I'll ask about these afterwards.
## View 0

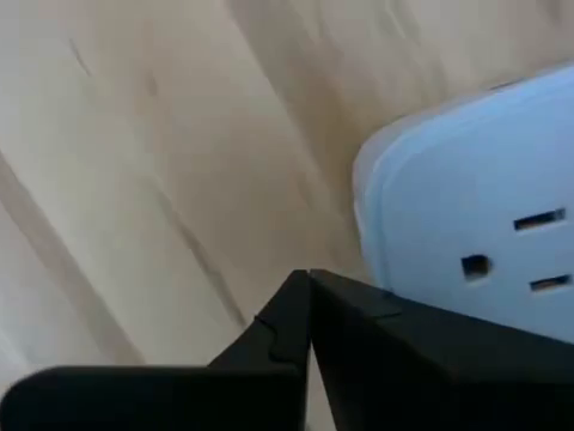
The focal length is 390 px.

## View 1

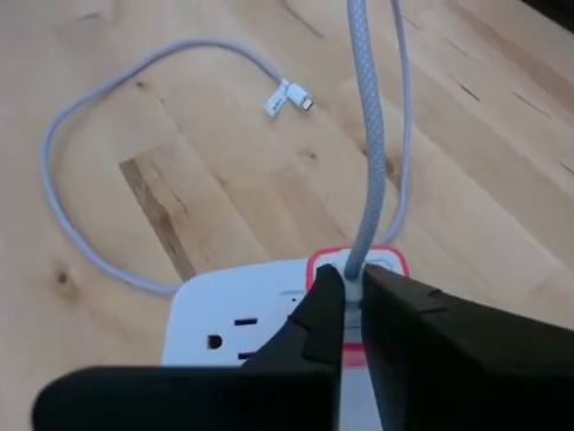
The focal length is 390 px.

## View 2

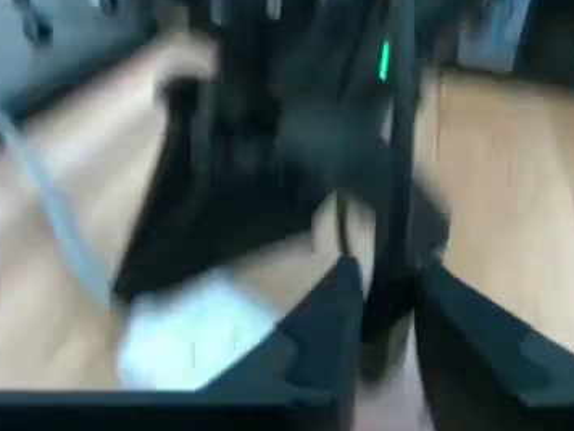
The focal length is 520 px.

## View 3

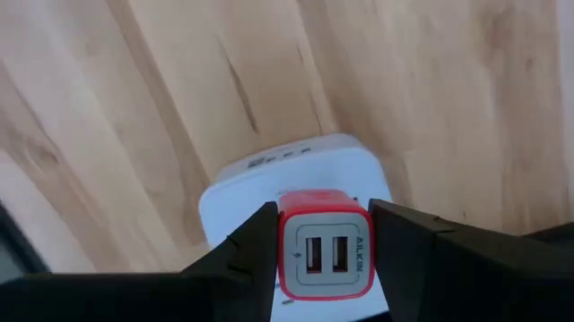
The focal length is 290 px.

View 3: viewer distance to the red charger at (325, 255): 8.2 cm.
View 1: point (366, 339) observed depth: 8.3 cm.
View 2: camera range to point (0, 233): 21.0 cm.
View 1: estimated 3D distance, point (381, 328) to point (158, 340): 9.9 cm.
